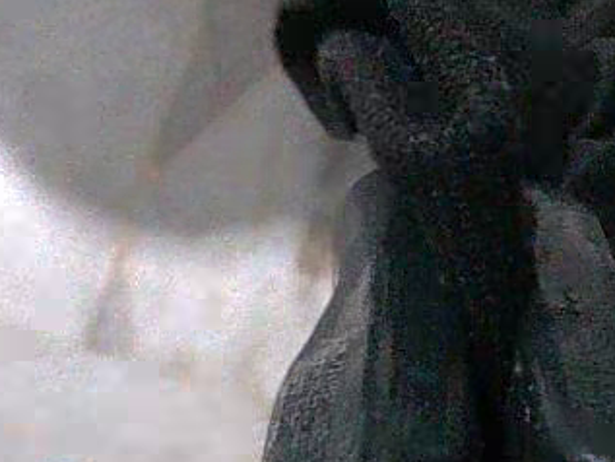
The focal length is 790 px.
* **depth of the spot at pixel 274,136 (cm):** 61.9
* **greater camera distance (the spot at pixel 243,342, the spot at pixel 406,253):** spot at pixel 243,342
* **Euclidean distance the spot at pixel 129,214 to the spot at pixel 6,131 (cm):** 12.0
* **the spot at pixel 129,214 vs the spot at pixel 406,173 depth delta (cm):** 58.4
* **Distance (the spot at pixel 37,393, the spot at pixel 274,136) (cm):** 29.1
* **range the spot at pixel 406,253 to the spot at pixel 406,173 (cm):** 0.7
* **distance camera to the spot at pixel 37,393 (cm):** 68.9
